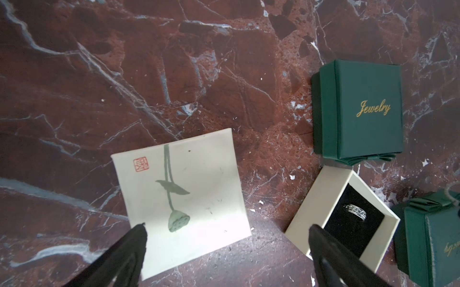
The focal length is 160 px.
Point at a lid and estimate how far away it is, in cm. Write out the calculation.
Location: (184, 199)
Edges: (170, 142), (199, 256)
Apparent size = √((199 - 170)² + (256 - 142)²) = 118 px
Physical size ≈ 8.6 cm
Distance from the camera = focal length · physical size / apparent size = 160 · 8.6 / 118 = 11.7 cm
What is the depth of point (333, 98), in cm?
14.8
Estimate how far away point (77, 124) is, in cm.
12.3
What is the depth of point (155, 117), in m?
0.137
